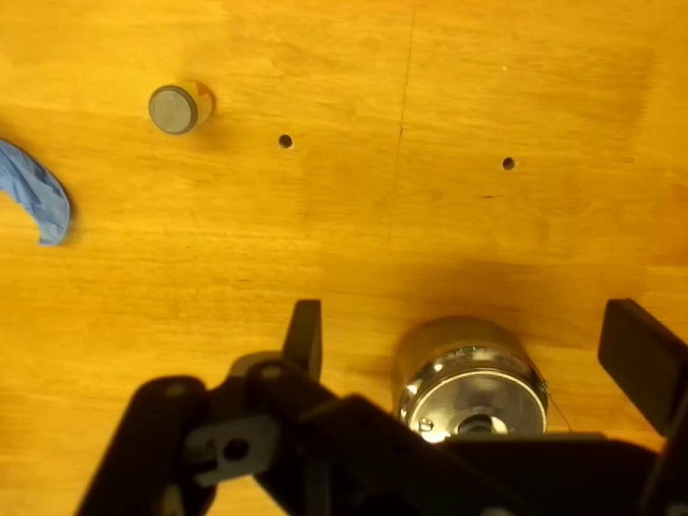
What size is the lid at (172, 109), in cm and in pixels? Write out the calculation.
True size ~ 2.7 cm
Opposite edges: (156, 123), (190, 96)
Size in pixels = sqrt((190 - 156)**2 + (123 - 96)**2) = 43 px
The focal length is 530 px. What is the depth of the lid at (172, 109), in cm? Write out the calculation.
Distance from the camera = focal length * true size / size in pixels = 530 * 2.7 / 43 = 33.3 cm
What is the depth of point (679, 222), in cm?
39.5
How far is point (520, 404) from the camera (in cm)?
35.5
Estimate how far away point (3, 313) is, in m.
0.42
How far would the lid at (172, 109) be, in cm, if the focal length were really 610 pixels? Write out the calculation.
Distance from the camera = focal length * true size / size in pixels = 610 * 2.7 / 43 = 38.3 cm
